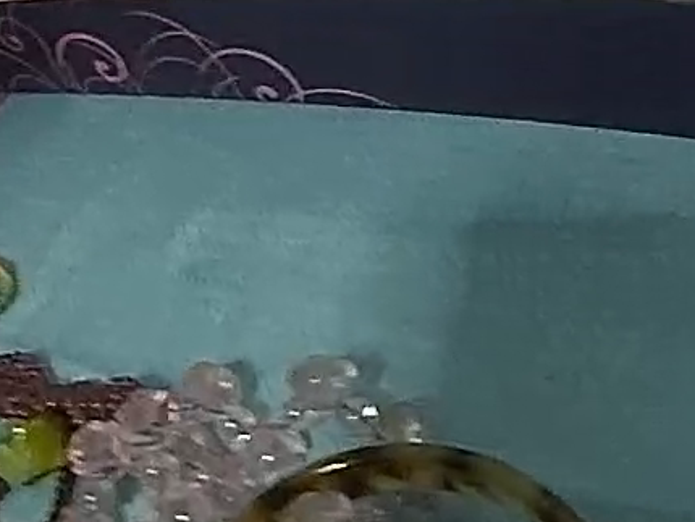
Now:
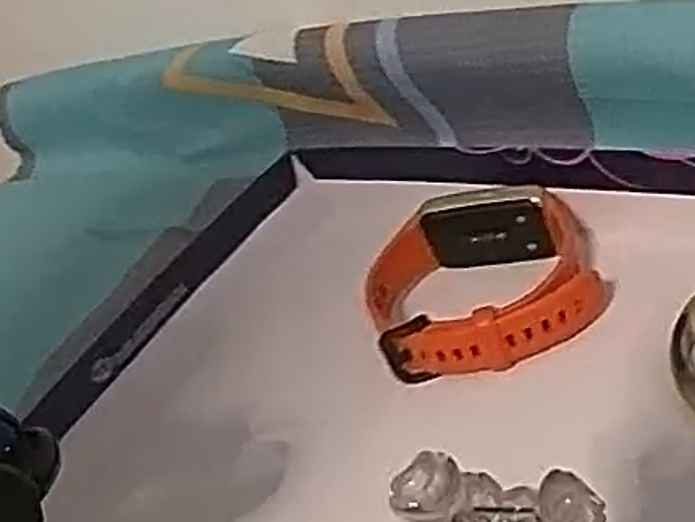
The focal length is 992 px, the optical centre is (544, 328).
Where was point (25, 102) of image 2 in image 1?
out of view
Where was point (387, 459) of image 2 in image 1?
out of view
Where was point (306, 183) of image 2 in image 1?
out of view
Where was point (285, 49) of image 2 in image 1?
out of view
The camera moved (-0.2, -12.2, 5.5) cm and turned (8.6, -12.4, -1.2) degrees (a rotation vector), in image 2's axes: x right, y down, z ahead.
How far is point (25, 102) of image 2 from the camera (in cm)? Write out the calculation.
In image 1: out of view, so can't triangulate
Depth by eye ≈ 55.3 cm
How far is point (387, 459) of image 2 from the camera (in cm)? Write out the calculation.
In image 1: out of view, so can't triangulate
Depth by eye ≈ 26.2 cm
